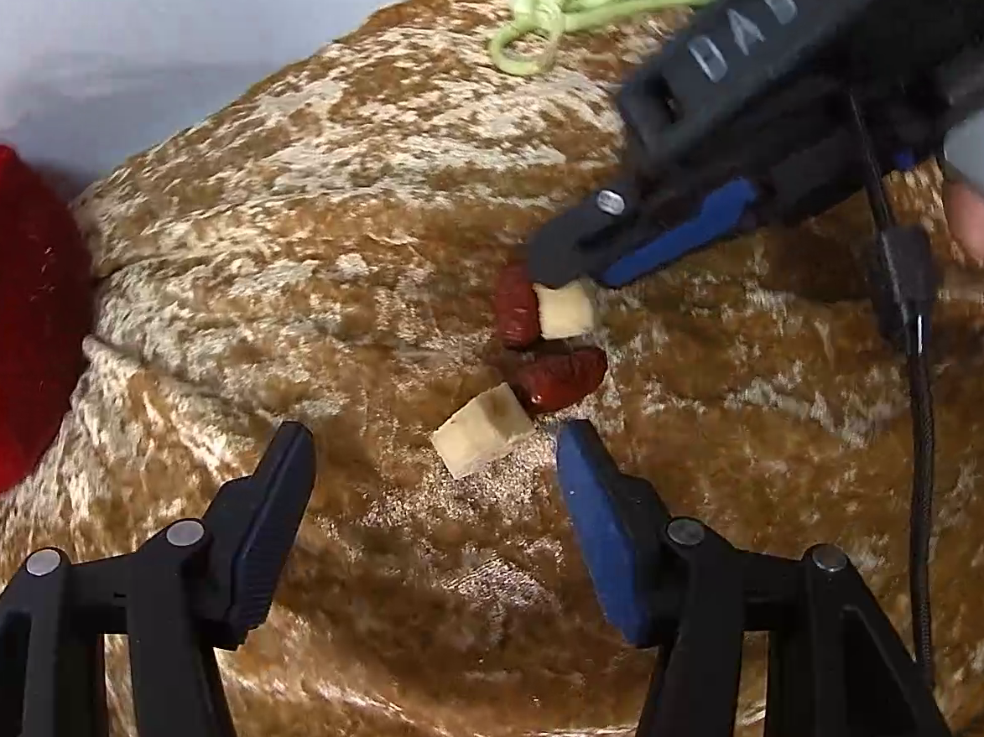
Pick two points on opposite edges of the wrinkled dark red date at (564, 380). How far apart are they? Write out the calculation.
True size ~ 1.6 cm
Edges: (551, 354), (575, 403)
Size in pixels = sqrt((575 - 551)**2 + (403 - 354)**2) = 55 px
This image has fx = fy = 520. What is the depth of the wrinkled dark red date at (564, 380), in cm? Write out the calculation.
Depth = focal length * true size / size in pixels = 520 * 1.6 / 55 = 15.1 cm
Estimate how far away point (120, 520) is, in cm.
14.0
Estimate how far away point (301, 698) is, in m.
0.109
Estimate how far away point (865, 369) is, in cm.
12.9
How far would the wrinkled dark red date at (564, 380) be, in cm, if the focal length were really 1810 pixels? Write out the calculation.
Depth = focal length * true size / size in pixels = 1810 * 1.6 / 55 = 52.7 cm
